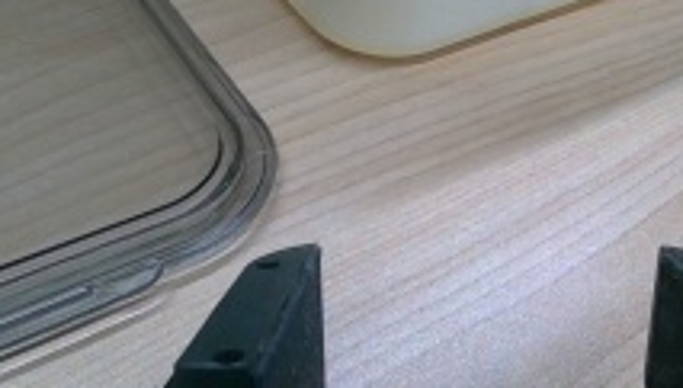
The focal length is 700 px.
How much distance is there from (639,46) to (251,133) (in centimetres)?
11.9

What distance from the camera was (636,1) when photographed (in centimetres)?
22.0

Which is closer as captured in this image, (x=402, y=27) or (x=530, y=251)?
(x=530, y=251)

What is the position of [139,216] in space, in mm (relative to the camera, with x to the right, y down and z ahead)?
(-41, 5, 150)

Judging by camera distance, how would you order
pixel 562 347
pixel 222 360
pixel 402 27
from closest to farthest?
1. pixel 222 360
2. pixel 562 347
3. pixel 402 27

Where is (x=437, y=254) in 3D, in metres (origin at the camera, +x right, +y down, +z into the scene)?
(0.021, 0.013, 0.147)

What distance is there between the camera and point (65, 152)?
165mm

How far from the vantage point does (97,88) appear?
181mm

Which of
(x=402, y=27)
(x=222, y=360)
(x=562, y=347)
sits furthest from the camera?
(x=402, y=27)

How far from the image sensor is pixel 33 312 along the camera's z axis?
5.28 inches

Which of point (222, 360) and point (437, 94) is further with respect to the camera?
point (437, 94)

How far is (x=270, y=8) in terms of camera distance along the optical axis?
0.209m

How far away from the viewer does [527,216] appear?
0.156 metres

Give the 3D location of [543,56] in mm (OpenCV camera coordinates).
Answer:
(58, -39, 198)

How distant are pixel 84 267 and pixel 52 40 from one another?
0.260 feet

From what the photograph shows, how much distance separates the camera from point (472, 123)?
17.7 centimetres

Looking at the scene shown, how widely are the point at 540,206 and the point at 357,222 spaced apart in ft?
0.140

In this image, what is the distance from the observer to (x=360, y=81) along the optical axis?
0.187 meters

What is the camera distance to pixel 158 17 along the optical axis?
20.0 cm

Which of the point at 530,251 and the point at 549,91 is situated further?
the point at 549,91

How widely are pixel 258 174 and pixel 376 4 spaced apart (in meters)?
0.052

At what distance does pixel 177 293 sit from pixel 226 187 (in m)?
0.028

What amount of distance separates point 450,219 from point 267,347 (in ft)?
0.288
